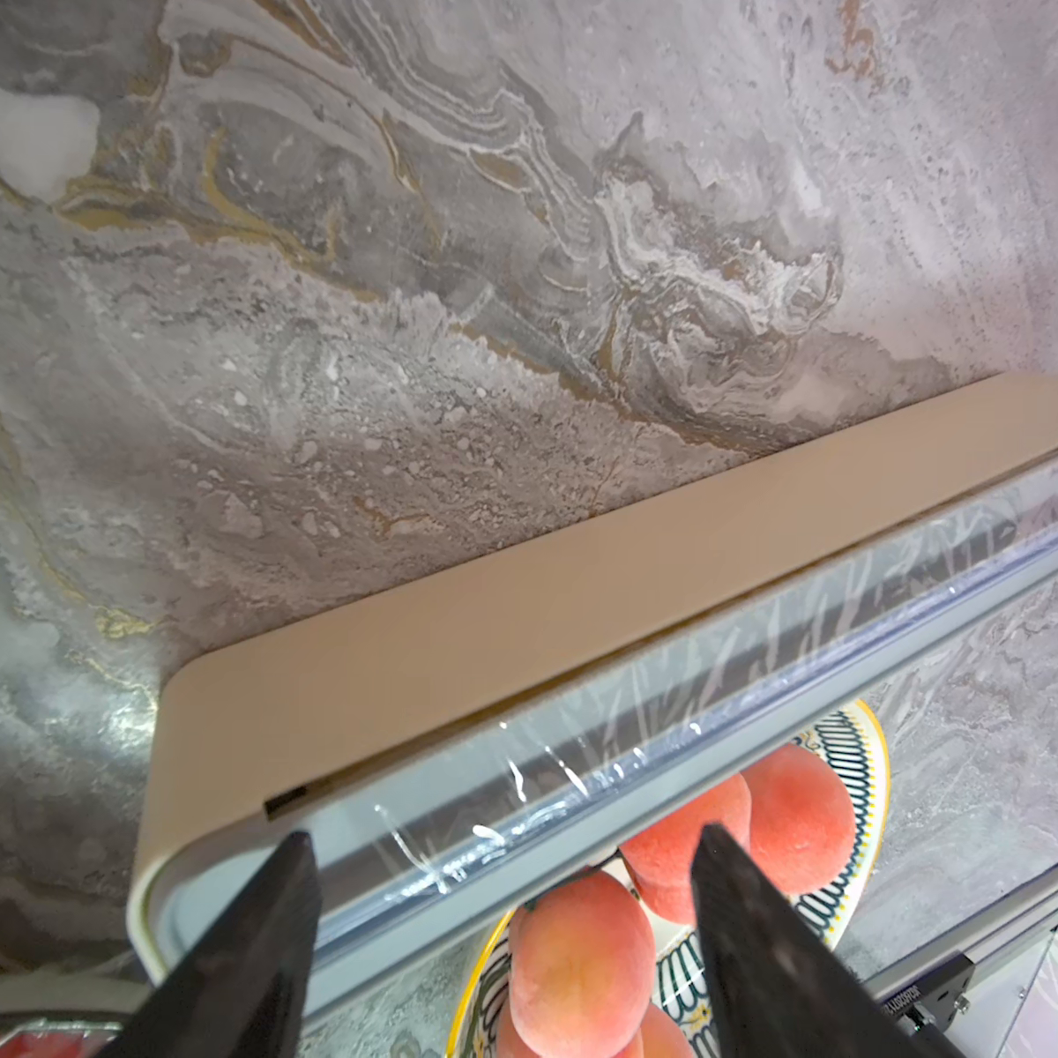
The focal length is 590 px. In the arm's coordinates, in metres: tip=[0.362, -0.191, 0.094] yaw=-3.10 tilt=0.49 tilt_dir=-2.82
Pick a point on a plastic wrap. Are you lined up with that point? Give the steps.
Plastic wrap: pixel (553, 777)
Spot straight below the gripper: (463, 776)
Gap right in the image ≈ 0.019 m
Gap up in the image ≈ -0.007 m
Image right, in the arm's axes = (cos(yaw), sin(yaw)) = (cos(-3.10), sin(-3.10)) = (-0.999, -0.042)
Image up, in the arm's axes = (-sin(yaw), cos(yaw)) = (0.042, -0.999)
Move = gap right × image right + gap up × image up = 0.019 × (-0.999, -0.042) + (-0.007) × (0.042, -0.999) = (-0.019, 0.006) m
Target = tip + move = (0.362, -0.191) + (-0.019, 0.006) = (0.343, -0.185) m
Distance to move = √((-0.019)² + 0.006²) = 0.01992 m
Lined up (within 0.02 m)? 0.01992 < 0.02, so yes
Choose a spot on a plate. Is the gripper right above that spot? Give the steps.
Plate: pixel (846, 736)
Spot straight below the gripper: (463, 776)
Gap right in the image ≈ 0.180 m
Gap up in the image ≈ -0.080 m (measured in the arm's xy plane; from this camera angle, the point appears above the landing spot)
Image right, in the arm's axes = (cos(yaw), sin(yaw)) = (cos(-3.10), sin(-3.10)) = (-0.999, -0.042)
Image up, in the arm's axes = (-sin(yaw), cos(yaw)) = (0.042, -0.999)
Move = gap right × image right + gap up × image up = 0.180 × (-0.999, -0.042) + (-0.080) × (0.042, -0.999) = (-0.183, 0.072) m
Target = tip + move = (0.362, -0.191) + (-0.183, 0.072) = (0.179, -0.119) m
Distance to move = √((-0.183)² + 0.072²) = 0.197 m
Lined up (within 0.02 m)? 0.197 ≥ 0.02, so no
